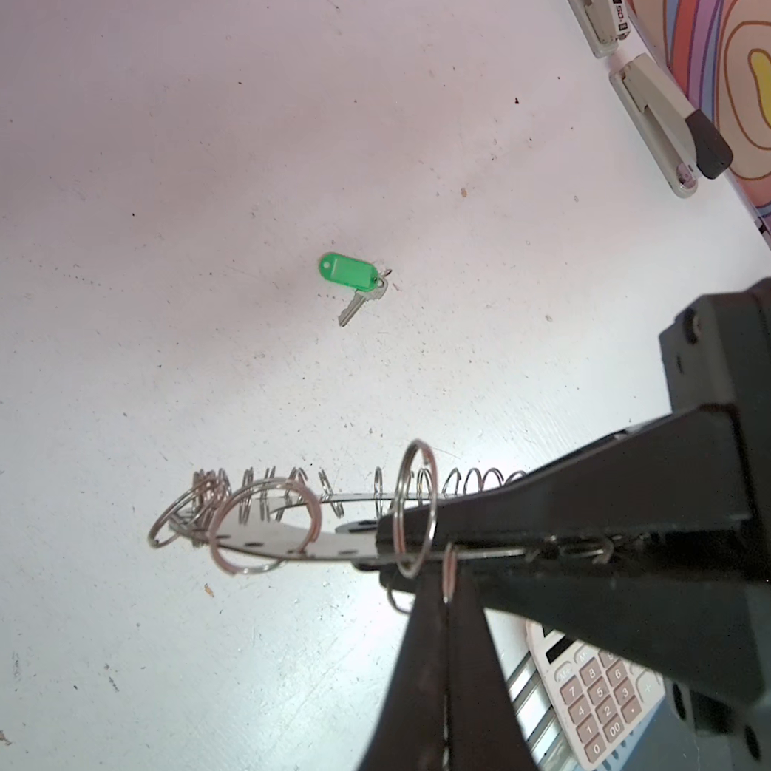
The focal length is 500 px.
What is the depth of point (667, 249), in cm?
54.1
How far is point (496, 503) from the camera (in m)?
0.109
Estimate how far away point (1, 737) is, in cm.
29.0
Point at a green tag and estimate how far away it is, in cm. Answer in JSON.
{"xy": [347, 271], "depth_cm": 40.7}
